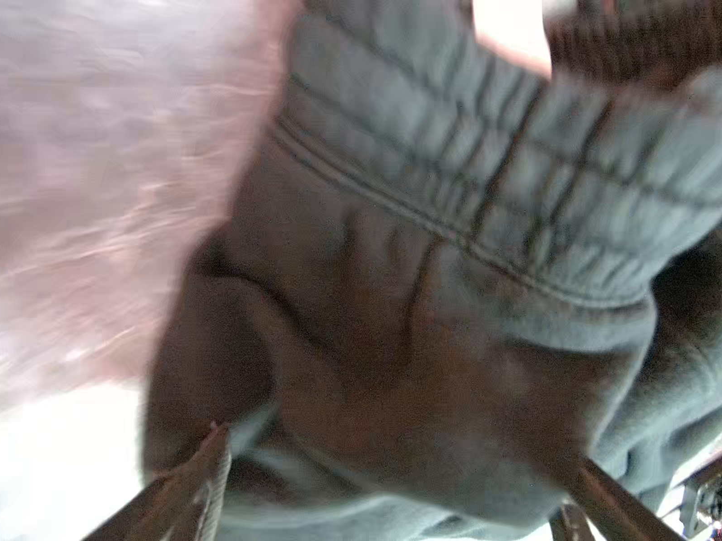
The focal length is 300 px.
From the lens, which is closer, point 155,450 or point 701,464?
point 155,450

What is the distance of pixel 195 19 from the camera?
10.6 cm

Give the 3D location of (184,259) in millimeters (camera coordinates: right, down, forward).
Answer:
(-66, -4, 121)

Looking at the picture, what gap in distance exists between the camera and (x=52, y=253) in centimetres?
10.9

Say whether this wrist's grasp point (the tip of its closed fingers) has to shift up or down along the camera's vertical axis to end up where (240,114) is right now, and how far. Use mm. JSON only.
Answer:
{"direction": "up", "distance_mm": 104}

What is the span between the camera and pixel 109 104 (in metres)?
0.10

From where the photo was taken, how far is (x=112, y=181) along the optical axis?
0.11m

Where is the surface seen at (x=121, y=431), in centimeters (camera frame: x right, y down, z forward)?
(-9.5, 6.0, 12.8)

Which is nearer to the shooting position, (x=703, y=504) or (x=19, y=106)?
(x=19, y=106)

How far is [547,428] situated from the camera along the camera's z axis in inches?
3.26

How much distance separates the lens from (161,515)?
0.226 feet

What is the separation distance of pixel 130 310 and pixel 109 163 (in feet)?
0.16

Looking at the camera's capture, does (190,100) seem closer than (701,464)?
Yes

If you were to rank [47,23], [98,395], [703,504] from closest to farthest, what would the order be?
1. [47,23]
2. [98,395]
3. [703,504]

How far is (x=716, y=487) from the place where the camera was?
285mm

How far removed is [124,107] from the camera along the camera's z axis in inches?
4.17

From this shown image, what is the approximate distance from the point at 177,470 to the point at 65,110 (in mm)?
108

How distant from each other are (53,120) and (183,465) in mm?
106

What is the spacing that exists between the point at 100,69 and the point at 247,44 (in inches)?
1.82

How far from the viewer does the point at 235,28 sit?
0.11m

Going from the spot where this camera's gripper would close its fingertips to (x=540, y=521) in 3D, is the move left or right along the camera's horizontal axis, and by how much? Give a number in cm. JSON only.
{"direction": "right", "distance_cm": 4.3}

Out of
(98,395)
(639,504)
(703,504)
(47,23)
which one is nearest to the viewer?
(639,504)

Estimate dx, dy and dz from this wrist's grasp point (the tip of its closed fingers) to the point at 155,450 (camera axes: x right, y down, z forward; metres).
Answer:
(-0.077, 0.008, 0.017)

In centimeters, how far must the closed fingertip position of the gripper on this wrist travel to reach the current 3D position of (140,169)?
11.7

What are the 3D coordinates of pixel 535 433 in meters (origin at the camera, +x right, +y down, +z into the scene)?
(0.050, 0.043, 0.083)
